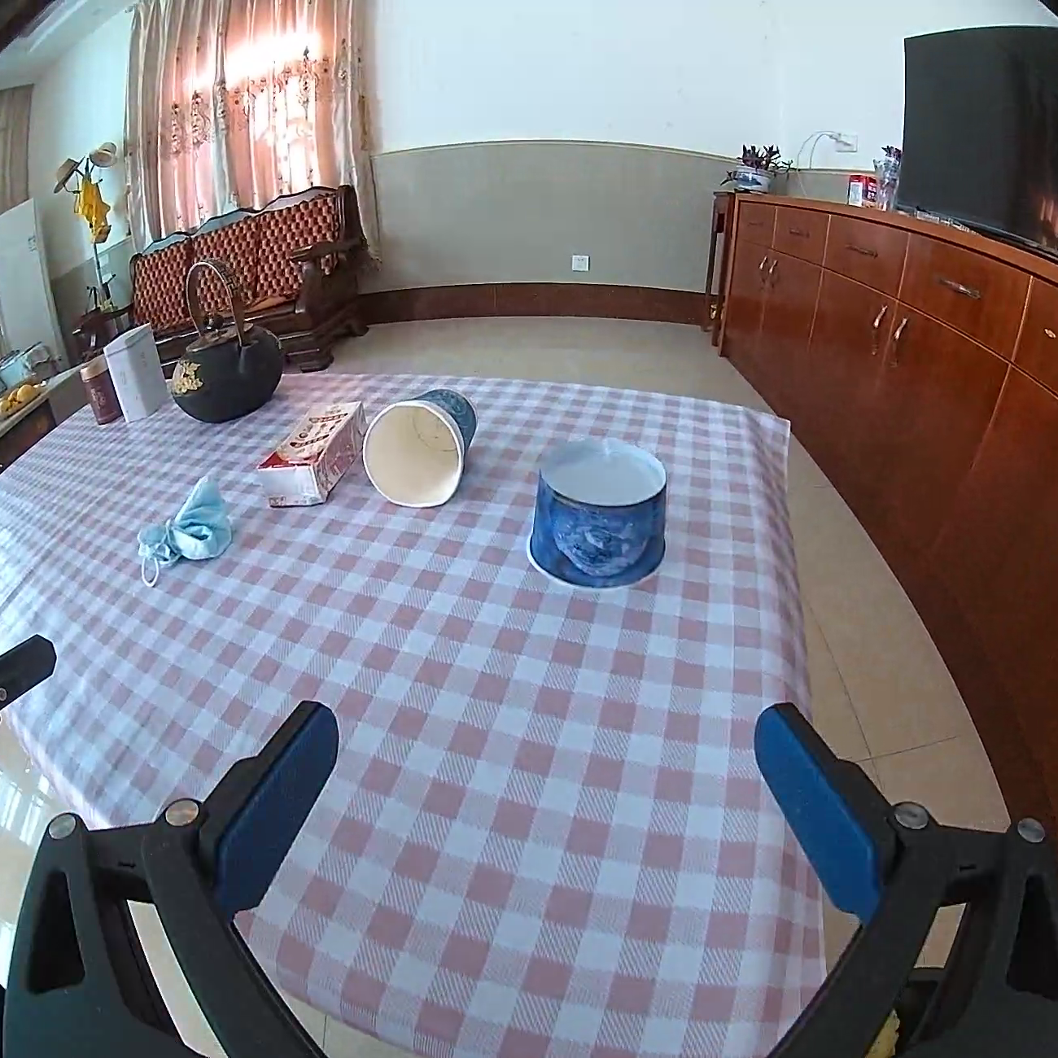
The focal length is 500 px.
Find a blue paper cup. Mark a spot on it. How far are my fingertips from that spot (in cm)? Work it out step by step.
Where the fingertips would meet: pixel (549, 699), depth ≈ 12.9 cm
Blue paper cup: pixel (601, 504), depth ≈ 24.4 cm
Forward = object depth − fingertip depth = 24.4 − 12.9 = 11.5 cm
Right of the fingertips ≈ 2.6 cm
Down from the fingertips ≈ -6.5 cm
Distance = √(forward² + right² + down²) = √(11.5² + 2.6² + (-6.5)²) = 13.5 cm
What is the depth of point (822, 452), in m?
1.25
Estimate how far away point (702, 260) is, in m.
2.16
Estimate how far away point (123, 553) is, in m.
0.30
